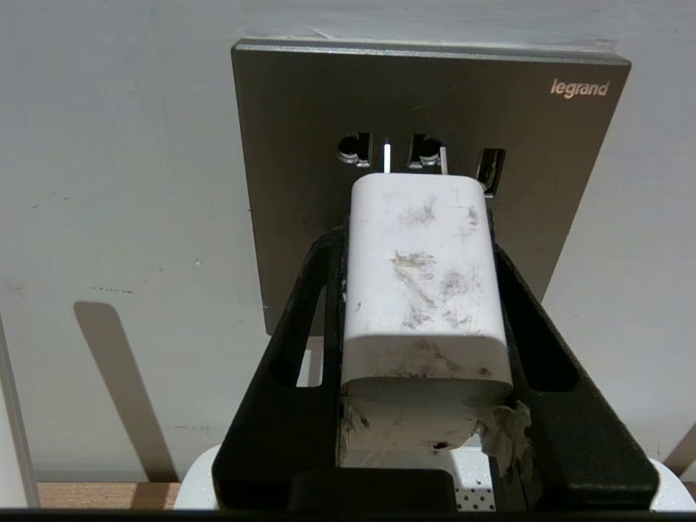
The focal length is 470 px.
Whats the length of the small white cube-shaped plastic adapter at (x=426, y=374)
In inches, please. Approximately 2.4 in
